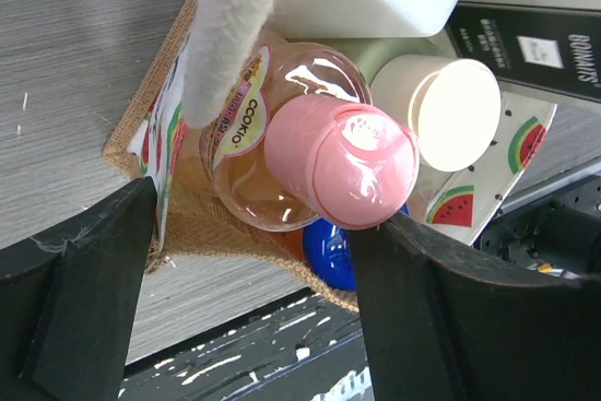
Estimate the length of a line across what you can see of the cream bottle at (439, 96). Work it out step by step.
Real span ≈ 5.4 cm
Opposite edges: (405, 54), (484, 151)
Span in the image = √((484 − 405)² + (151 − 54)²) = 125 px
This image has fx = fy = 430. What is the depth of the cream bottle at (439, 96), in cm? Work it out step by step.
Depth = focal length × real span / span in the image = 430 × 5.4 / 125 = 18.6 cm
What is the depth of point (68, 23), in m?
0.249
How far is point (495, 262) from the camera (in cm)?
7.9
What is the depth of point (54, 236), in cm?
9.2
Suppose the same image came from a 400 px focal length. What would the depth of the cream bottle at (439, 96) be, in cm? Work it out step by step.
Depth = focal length × real span / span in the image = 400 × 5.4 / 125 = 17.3 cm
